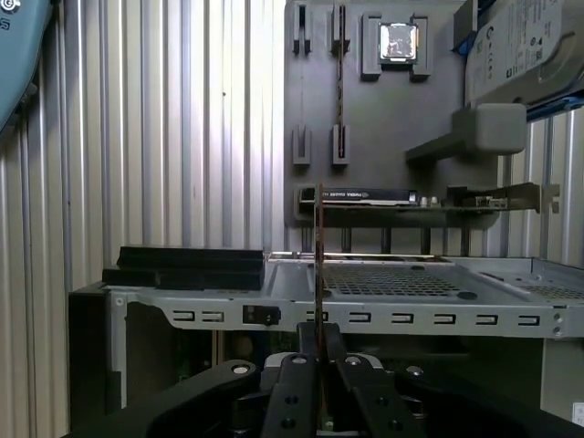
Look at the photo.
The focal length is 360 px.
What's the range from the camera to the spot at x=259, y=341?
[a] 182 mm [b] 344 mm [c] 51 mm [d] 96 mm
b
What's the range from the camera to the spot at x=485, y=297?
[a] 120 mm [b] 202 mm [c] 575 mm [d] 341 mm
b
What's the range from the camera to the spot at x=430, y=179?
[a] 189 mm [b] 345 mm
b
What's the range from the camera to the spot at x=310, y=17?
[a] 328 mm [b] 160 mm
a
